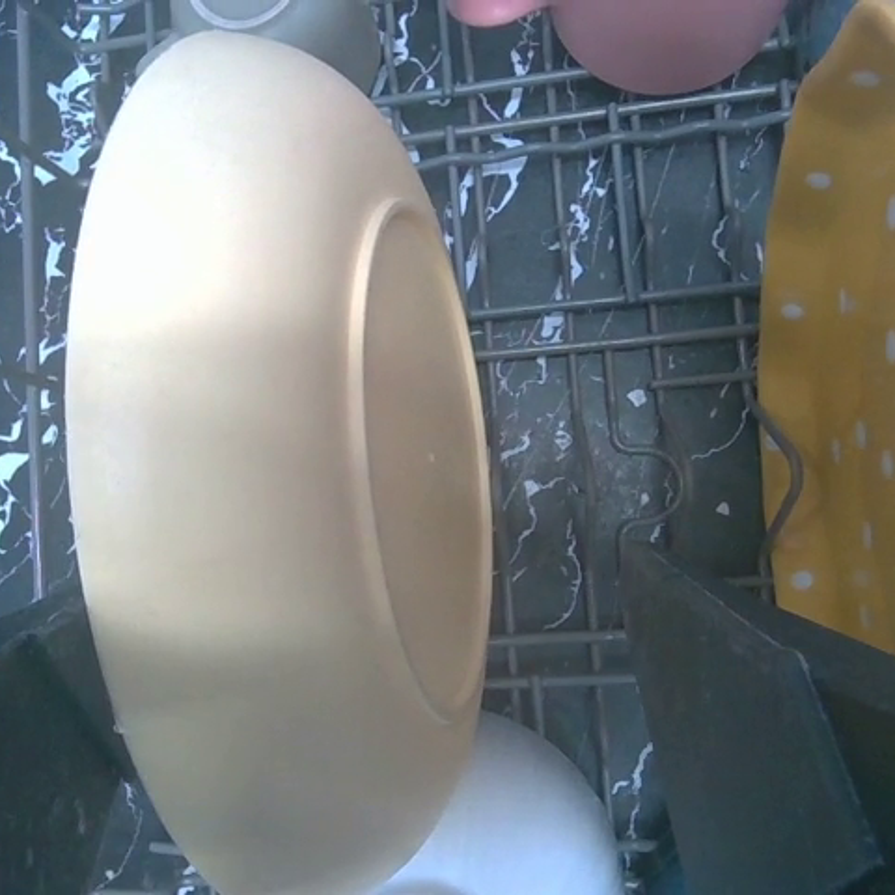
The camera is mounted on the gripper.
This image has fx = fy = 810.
Q: If you had to point to where the dish rack seen at (597, 185) isn't, would you point left or right of centre?
[A] left
[B] right
A: A
Q: Would the right arm have the shorter reach to the tan dish seen at (278, 476), if arms stood at the photo's left and right edges?
[A] no
[B] yes
A: A
